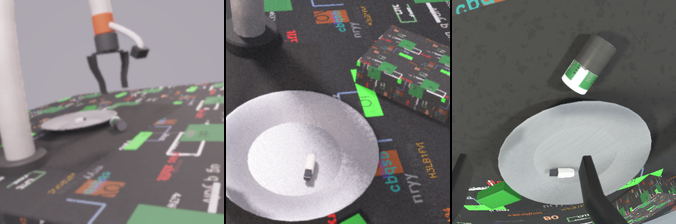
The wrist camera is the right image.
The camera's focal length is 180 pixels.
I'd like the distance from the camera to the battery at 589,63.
13.8 cm
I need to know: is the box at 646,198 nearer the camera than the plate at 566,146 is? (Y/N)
N
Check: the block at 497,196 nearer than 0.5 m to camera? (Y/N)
Y
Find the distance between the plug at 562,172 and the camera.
23.0 cm
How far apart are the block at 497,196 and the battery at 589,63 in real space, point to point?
23.9 cm
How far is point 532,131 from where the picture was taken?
18.3 cm
